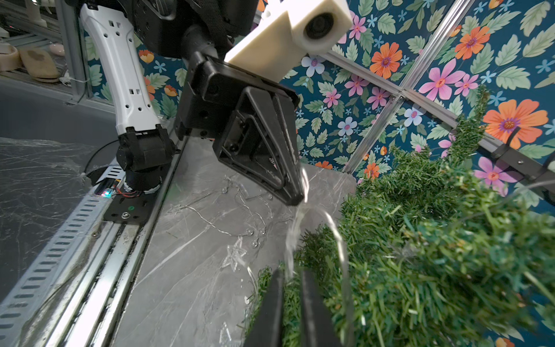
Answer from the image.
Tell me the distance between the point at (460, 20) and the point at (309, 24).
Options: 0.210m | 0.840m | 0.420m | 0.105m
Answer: 0.840m
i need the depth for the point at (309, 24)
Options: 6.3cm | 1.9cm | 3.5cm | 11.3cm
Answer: 11.3cm
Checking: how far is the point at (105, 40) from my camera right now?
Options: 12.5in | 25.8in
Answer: 12.5in
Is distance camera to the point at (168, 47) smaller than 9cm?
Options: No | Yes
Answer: No
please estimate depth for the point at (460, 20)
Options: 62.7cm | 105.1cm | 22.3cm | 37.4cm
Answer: 62.7cm
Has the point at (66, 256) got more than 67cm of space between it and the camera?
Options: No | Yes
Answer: No
